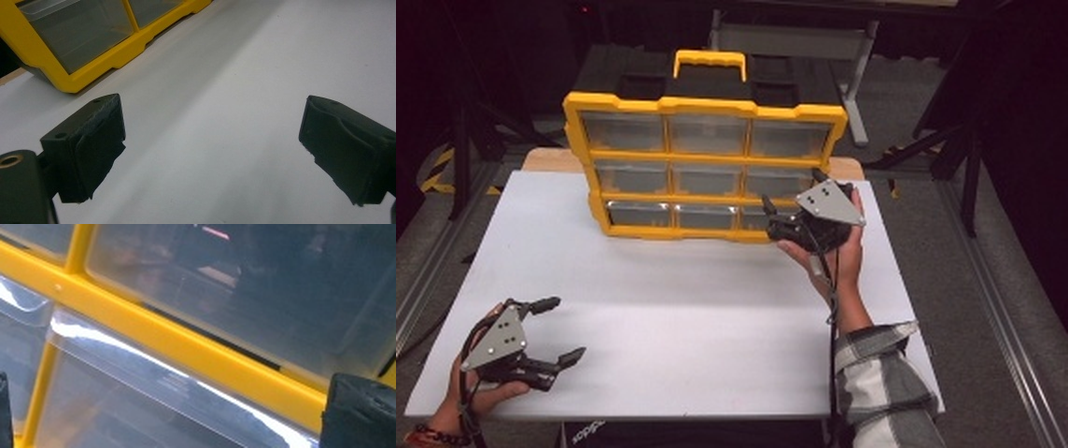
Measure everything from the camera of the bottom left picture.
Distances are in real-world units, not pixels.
**Question:** How far is the point at 199,378 to the point at 329,251?
**Answer:** 5.8 cm.

**Question:** What is the depth value of the point at 199,378?
**Answer:** 13.5 cm.

**Question:** Which has the lower depth value, the point at 309,275 or the point at 112,442?
**Answer:** The point at 309,275.

**Question:** If I'm looking through this camera, how far away is the point at 91,330?
**Answer:** 14.0 cm.

